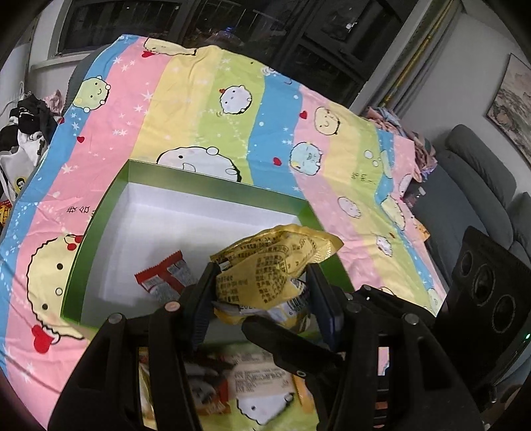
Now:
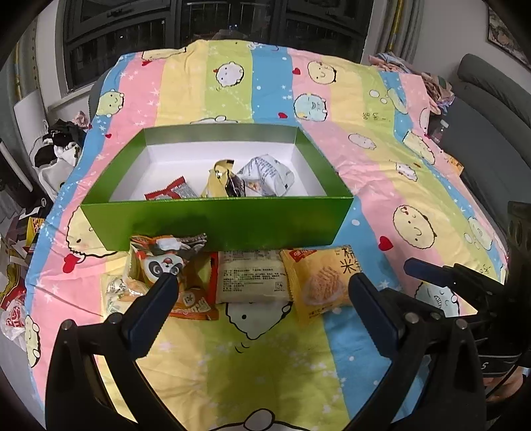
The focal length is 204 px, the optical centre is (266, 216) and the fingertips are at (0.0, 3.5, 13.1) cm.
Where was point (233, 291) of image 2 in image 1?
[245, 391]
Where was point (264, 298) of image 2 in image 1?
[273, 393]
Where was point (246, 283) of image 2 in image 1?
[258, 384]
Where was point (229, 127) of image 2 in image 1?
[233, 186]
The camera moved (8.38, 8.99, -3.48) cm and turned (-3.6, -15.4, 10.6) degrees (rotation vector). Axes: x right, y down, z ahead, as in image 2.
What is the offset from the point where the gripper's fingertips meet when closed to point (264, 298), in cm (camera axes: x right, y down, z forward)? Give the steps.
Same point in image 1: (273, 393)
Lens distortion: too large to triangulate
Depth ~ 18.8 cm
Right of the camera ~ -0.2 cm
Down from the camera ~ 8.0 cm
Offset = (right, down, depth) - fingertips = (-0.2, 8.0, 18.8) - (0.0, 3.5, 13.1) = (-0.2, 4.5, 5.7) cm
Would the fingertips close on that exact spot? no
